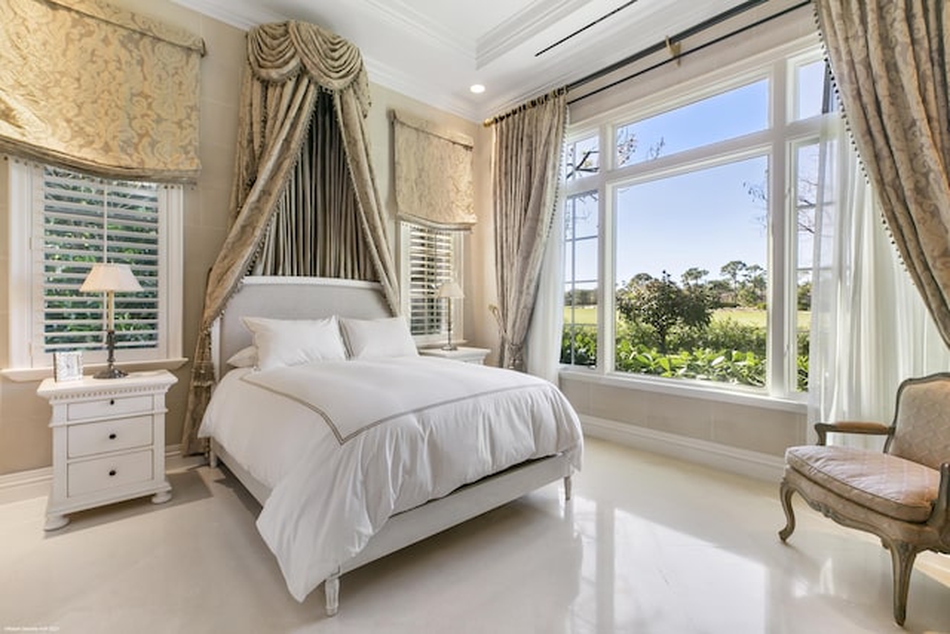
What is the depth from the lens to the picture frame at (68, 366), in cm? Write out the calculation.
Edge pixels: (68, 350), (68, 381)
Actual size across the view ≈ 16.6 cm
Size in pixels = 381 - 350 = 31 px
Focal length ≈ 440 px
Depth = focal length * actual size / size in pixels = 440 * 16.6 / 31 = 235.6 cm
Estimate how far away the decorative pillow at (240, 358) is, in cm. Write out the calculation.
Edge pixels: (227, 360), (257, 360)
Actual size across the view ≈ 20.2 cm
Size in pixels = 257 - 227 = 30 px
Depth = focal length * actual size / size in pixels = 440 * 20.2 / 30 = 296.3 cm
